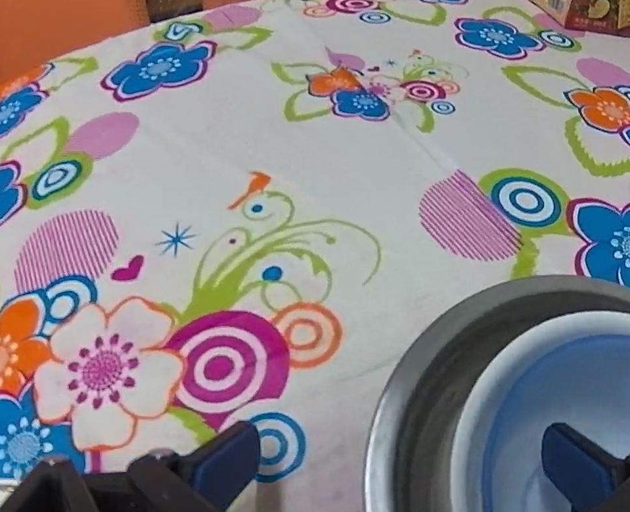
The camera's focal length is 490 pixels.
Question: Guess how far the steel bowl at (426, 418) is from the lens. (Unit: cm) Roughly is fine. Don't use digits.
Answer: thirteen centimetres

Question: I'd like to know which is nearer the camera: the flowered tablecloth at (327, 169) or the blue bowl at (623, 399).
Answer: the blue bowl

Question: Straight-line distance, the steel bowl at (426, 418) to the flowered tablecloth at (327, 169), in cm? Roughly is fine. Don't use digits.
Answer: sixteen centimetres

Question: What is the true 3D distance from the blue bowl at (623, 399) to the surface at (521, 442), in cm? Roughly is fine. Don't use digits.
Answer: four centimetres

